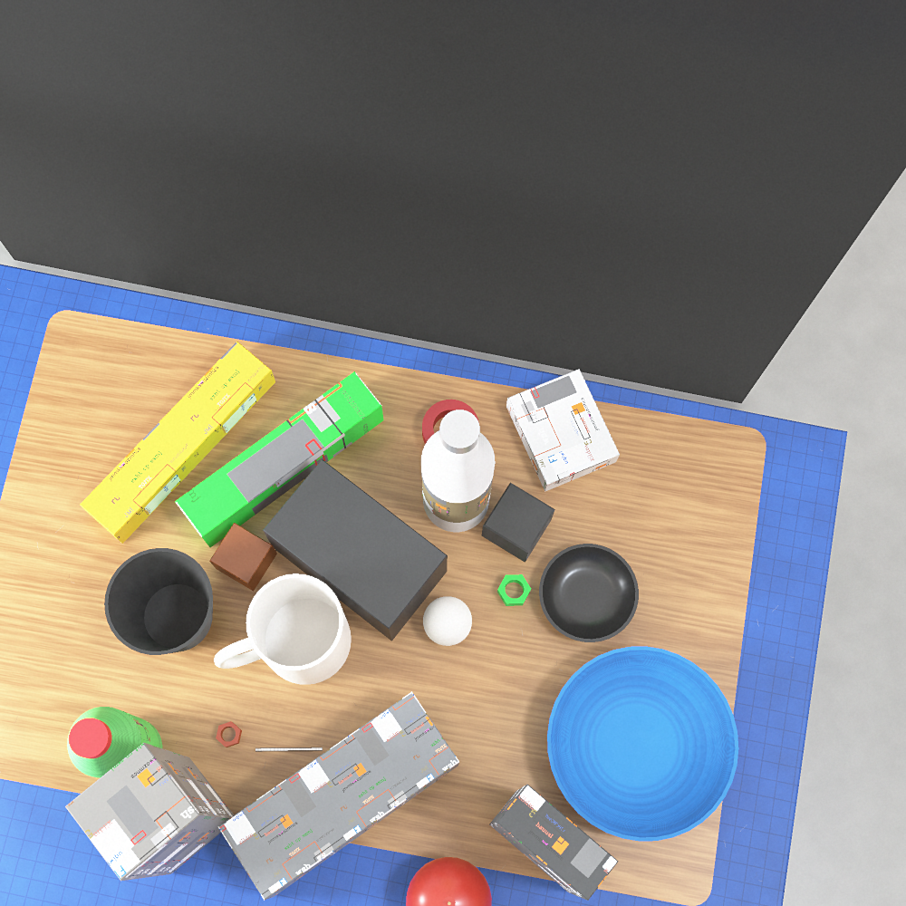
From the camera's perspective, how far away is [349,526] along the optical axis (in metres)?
1.200

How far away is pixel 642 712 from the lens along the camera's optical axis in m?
1.234

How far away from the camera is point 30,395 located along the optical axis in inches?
51.50

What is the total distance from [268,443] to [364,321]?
0.818 m

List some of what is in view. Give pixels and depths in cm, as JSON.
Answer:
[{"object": "cup", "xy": [159, 602], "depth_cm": 125.5}, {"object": "box", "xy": [357, 549], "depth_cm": 119.5}]

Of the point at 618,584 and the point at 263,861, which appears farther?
the point at 618,584

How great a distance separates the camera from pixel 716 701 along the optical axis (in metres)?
1.205

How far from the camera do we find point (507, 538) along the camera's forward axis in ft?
4.036

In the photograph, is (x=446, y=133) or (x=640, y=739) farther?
(x=446, y=133)

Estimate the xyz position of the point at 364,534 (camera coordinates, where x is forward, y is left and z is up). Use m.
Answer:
(1.198, 0.075, -0.069)

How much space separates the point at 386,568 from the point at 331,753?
6.22 inches

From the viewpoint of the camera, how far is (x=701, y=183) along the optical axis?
4.733 feet

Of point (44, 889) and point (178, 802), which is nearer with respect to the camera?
point (178, 802)

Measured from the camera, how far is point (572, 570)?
49.81 inches

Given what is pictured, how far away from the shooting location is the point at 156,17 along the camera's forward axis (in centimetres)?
134.8

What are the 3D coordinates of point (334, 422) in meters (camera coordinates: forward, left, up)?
(1.253, 0.105, 0.027)

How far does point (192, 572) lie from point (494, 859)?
0.354 m

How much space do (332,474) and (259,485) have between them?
0.233ft
